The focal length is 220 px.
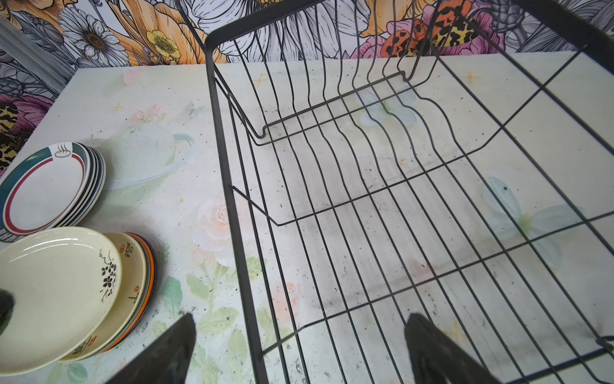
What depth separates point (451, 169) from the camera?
0.988ft

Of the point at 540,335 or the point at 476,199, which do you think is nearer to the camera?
the point at 540,335

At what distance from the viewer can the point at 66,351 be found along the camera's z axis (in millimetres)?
241

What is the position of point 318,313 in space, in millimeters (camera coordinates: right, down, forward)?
(22, 126, 265)

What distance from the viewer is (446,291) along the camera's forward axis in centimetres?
25.1

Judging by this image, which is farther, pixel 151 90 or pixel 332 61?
pixel 151 90

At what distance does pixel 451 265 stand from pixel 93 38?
796 mm

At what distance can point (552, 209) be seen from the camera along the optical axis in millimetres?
265

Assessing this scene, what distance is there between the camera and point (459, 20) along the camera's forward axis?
351mm

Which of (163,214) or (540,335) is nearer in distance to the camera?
(540,335)

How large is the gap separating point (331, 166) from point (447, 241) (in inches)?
7.06

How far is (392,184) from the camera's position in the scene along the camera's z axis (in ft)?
1.00

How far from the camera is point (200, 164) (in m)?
0.38

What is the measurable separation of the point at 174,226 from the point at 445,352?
371 millimetres

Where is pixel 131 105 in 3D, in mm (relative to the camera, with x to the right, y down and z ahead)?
(-372, -201, 471)

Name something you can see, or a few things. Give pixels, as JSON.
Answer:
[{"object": "black wire dish rack", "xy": [221, 133]}]

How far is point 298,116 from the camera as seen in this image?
15.09 inches

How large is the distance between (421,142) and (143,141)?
502 millimetres
